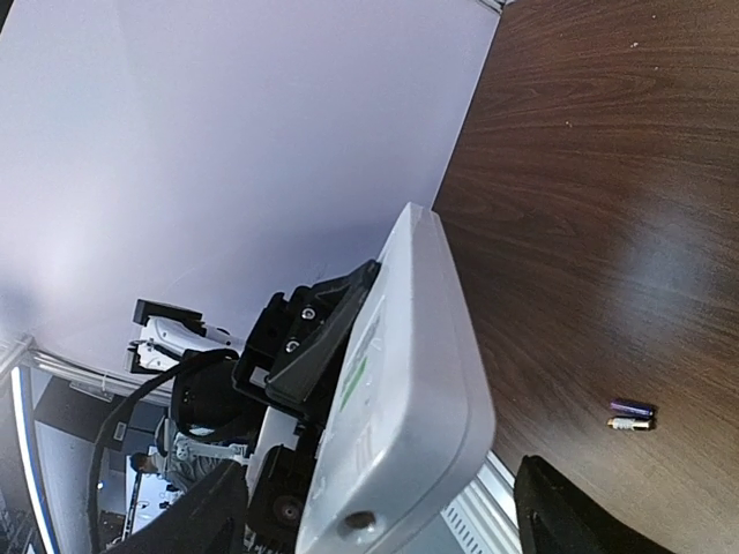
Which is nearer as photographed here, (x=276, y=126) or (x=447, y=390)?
(x=447, y=390)

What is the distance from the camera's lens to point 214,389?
0.243 meters

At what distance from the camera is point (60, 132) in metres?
0.517

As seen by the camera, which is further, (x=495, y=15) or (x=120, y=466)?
(x=120, y=466)

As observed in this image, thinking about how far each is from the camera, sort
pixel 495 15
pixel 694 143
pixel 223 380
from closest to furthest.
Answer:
pixel 223 380 → pixel 694 143 → pixel 495 15

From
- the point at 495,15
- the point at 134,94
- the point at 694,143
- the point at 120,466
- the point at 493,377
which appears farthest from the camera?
the point at 120,466

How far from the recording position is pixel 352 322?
16.5 centimetres

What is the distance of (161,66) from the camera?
54.8 centimetres

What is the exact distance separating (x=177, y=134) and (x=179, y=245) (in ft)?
0.654

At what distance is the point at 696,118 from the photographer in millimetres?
269

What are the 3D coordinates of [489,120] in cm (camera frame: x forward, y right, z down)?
(61.0, 19.3, -26.0)

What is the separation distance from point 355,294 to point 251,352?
83 mm

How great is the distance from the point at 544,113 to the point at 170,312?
22.37 inches

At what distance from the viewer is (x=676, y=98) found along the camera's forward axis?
292 mm

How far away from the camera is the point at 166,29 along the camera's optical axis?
0.530 metres

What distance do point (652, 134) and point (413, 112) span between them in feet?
1.566

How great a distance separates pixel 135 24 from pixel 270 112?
0.317 metres

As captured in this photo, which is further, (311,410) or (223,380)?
(223,380)

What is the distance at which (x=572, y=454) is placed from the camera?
32.5 cm

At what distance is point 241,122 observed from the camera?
62.6 cm

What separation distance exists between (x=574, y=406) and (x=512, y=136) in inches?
15.60

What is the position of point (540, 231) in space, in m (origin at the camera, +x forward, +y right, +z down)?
(0.450, 0.203, -0.053)

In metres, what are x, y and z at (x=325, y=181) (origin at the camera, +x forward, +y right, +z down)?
(0.702, -0.092, -0.170)
